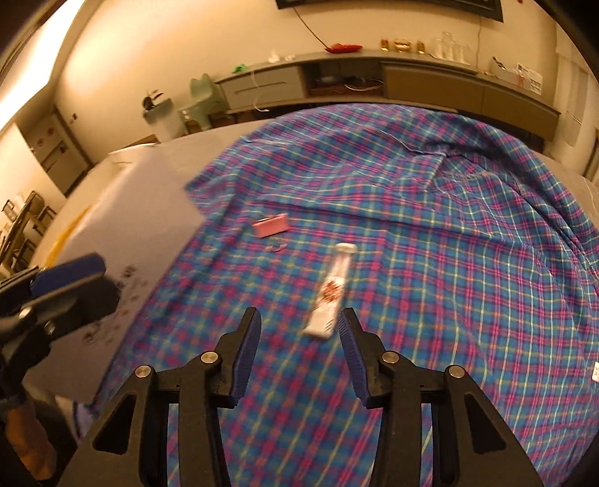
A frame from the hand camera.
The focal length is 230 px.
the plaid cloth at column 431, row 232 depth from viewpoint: 18.5 centimeters.
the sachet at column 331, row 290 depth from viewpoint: 17.4 centimeters.
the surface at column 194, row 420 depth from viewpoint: 4.4 centimeters.
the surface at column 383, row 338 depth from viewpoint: 15.0 centimeters.
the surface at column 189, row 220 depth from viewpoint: 24.8 centimeters.
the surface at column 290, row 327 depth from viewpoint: 17.2 centimeters.
